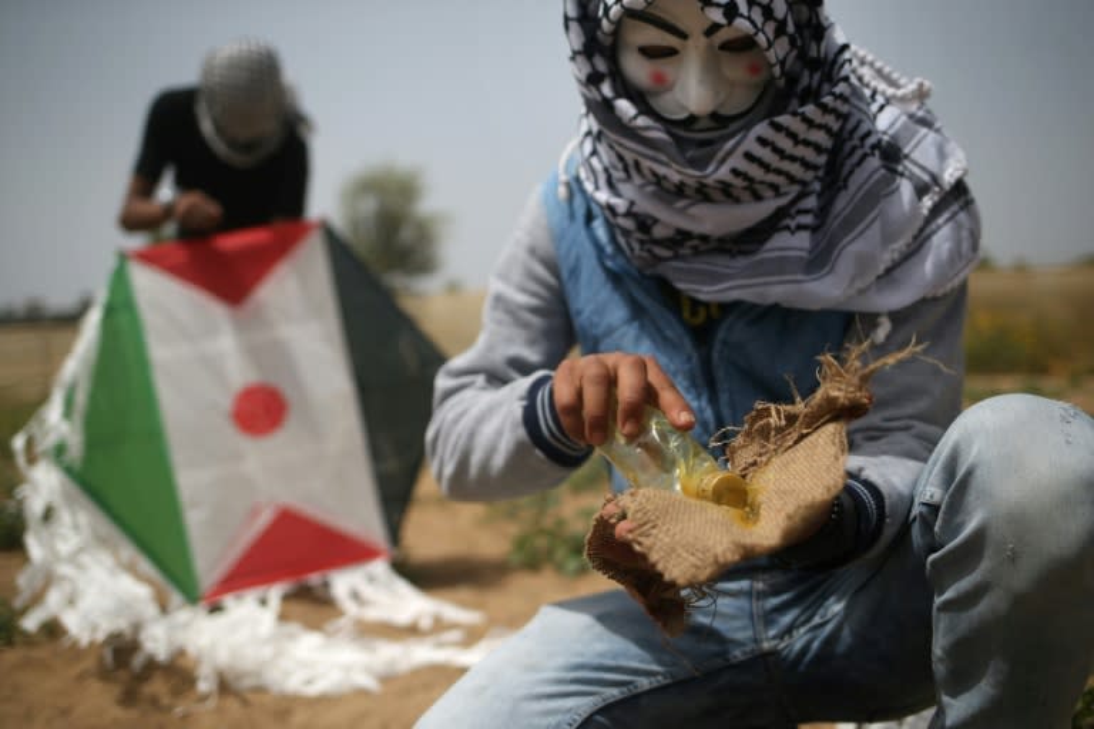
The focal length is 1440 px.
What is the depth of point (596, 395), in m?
1.258
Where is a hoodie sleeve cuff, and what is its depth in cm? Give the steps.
Pixel: (841, 530)
Edges: (792, 568), (881, 496)
Span in pixels = √((881 - 792)² + (568 - 496)²) = 114 px
True span ≈ 10.0 cm
Depth = focal length · true span / span in pixels = 1440 · 10.0 / 114 = 126.3 cm
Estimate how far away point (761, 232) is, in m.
1.421
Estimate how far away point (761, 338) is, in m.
1.417
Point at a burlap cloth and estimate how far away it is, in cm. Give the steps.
Pixel: (774, 483)
Edges: (628, 588), (919, 349)
Span in pixels = √((919 - 628)² + (588 - 349)²) = 377 px
True span ≈ 31.0 cm
Depth = focal length · true span / span in pixels = 1440 · 31.0 / 377 = 118.4 cm
